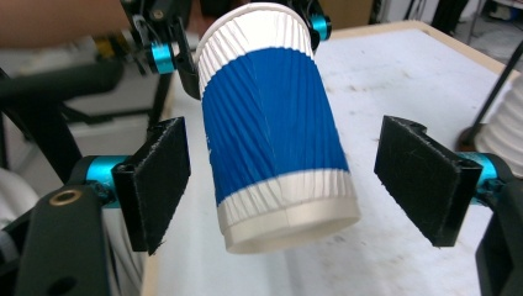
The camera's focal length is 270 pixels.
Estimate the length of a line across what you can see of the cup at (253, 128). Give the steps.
True size ~ 5.2 cm
Opposite edges: (207, 141), (330, 109)
Size in pixels = sqrt((330 - 207)**2 + (141 - 109)**2) = 127 px
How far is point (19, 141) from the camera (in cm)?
132.7
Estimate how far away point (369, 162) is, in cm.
30.3
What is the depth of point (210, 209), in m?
0.273
